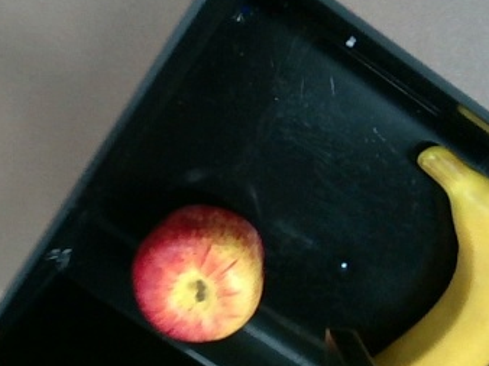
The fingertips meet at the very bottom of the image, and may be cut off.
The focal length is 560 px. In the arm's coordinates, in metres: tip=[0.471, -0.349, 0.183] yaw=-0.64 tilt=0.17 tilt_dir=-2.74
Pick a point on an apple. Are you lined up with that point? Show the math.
Apple: pixel (198, 264)
Spot straight below the gripper: (205, 176)
Error right in the picture: about 0.001 m
Error up in the picture: about -0.027 m
Picture right, in the arm's axes = (cos(yaw), sin(yaw)) = (cos(-0.64), sin(-0.64)) = (0.802, -0.597)
Picture up, in the arm's axes = (-sin(yaw), cos(yaw)) = (0.597, 0.802)
Move = error right * picture right + error up * picture up = 0.001 * (0.802, -0.597) + (-0.027) * (0.597, 0.802) = (-0.015, -0.022) m
Goal = tip + move = (0.471, -0.349) + (-0.015, -0.022) = (0.456, -0.371) m
Length of the move = sqrt((-0.015)^2 + (-0.022)^2) = 0.027 m
Lined up (within 0.02 m)? 0.027 >= 0.02, so no
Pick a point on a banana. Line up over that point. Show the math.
Banana: pixel (456, 342)
Spot straight below the gripper: (205, 176)
Error right in the picture: about 0.144 m
Error up in the picture: about -0.084 m
Picture right, in the arm's axes = (cos(yaw), sin(yaw)) = (cos(-0.64), sin(-0.64)) = (0.802, -0.597)
Picture up, in the arm's axes = (-sin(yaw), cos(yaw)) = (0.597, 0.802)
Move = error right * picture right + error up * picture up = 0.144 * (0.802, -0.597) + (-0.084) * (0.597, 0.802) = (0.065, -0.153) m
Goal = tip + move = (0.471, -0.349) + (0.065, -0.153) = (0.536, -0.502) m
Length of the move = sqrt(0.065^2 + (-0.153)^2) = 0.166 m
Lined up already (within 0.02 m)? 0.166 >= 0.02, so no
